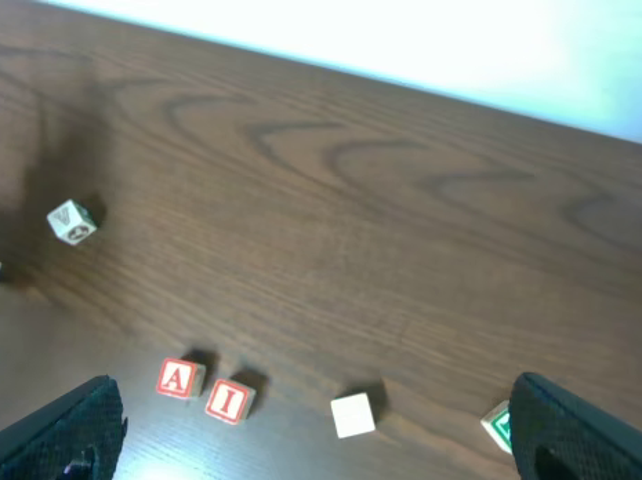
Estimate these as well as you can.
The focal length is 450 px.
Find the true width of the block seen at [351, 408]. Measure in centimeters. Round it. 3 cm, roughly.
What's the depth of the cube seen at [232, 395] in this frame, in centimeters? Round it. Close to 38 cm.
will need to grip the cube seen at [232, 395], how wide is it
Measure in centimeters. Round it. Probably around 4 cm.
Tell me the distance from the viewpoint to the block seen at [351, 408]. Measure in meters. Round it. The block seen at [351, 408] sits about 0.37 m away.
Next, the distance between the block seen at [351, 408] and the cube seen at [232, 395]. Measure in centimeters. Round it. Estimated: 10 cm.
